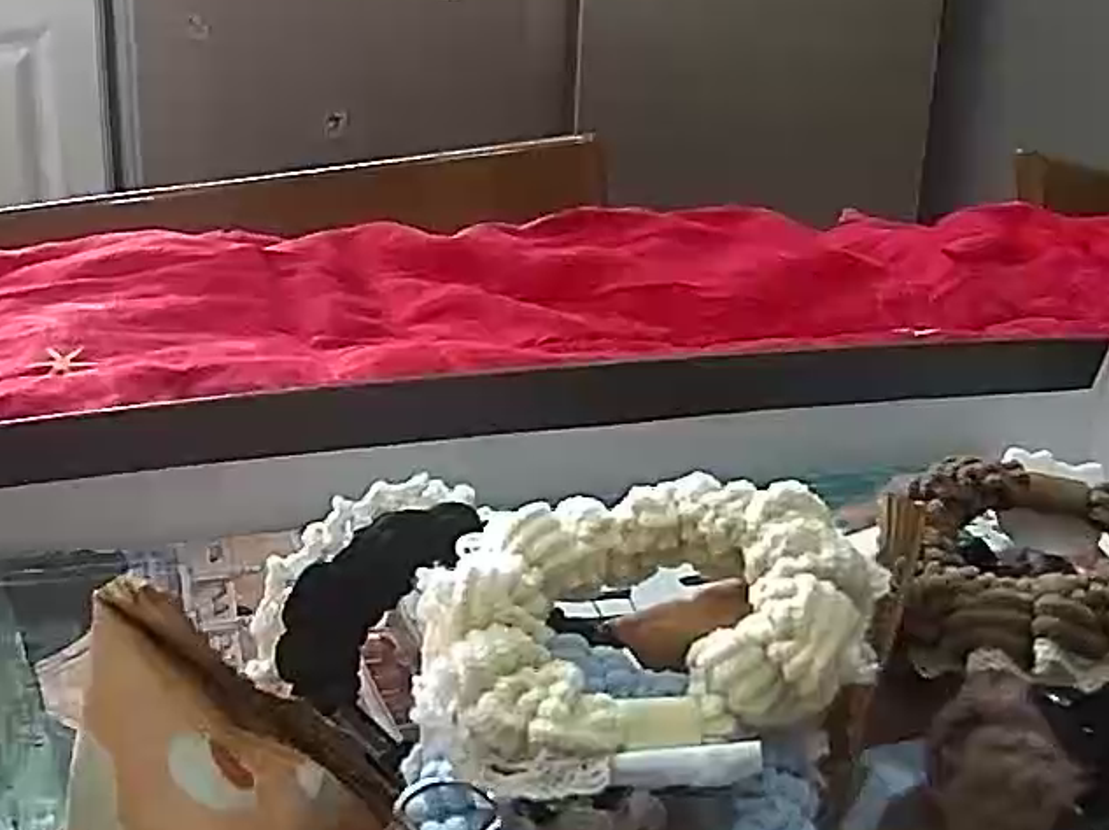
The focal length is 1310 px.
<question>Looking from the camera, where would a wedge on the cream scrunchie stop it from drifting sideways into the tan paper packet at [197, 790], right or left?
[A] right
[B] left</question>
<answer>B</answer>
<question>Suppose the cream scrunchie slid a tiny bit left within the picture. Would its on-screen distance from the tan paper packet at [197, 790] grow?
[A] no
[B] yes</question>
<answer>A</answer>
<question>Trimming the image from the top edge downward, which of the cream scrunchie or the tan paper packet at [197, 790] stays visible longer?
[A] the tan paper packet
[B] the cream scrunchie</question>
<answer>A</answer>
